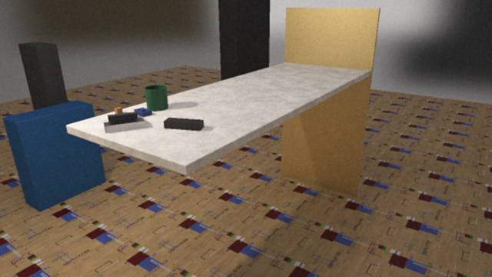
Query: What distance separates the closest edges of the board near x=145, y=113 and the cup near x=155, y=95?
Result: 0.8 inches.
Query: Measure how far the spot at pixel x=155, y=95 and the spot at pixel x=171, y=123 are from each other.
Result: 8.9 inches.
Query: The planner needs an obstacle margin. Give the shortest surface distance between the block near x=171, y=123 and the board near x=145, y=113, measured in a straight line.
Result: 5.4 inches.
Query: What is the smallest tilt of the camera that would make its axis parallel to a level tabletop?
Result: 21°.
